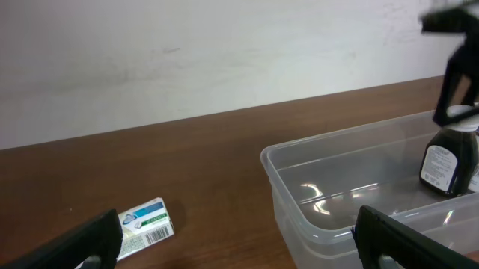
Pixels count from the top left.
Along the camera's axes (x right, y down, z forward), how many cm is the dark bottle from the gripper's fingertips in x, in y, and in z? Make each value positive if it lies on that axis's positive side of the fingertips.
[25.0, -1.0, 18.9]
